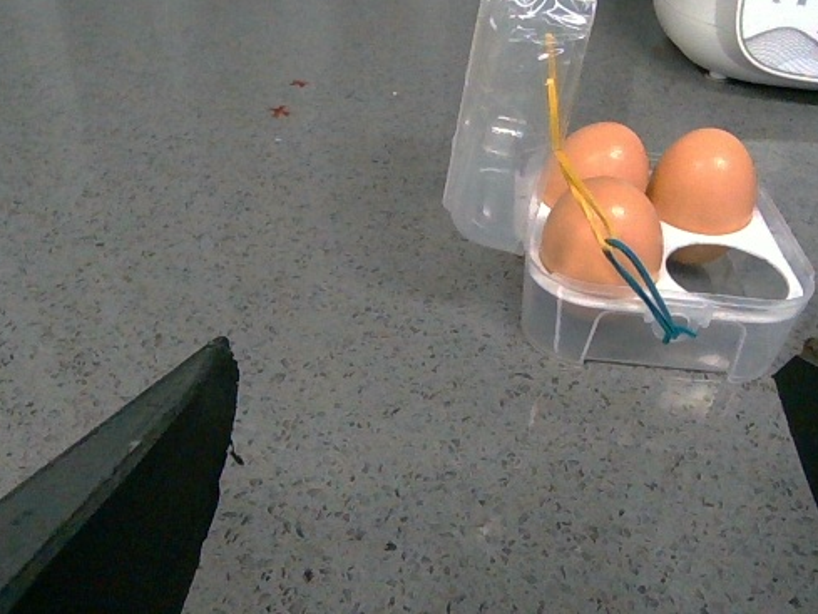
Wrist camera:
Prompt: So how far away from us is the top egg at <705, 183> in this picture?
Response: It's roughly 25 cm from the lens.

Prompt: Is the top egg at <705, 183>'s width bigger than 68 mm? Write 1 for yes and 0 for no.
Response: 0

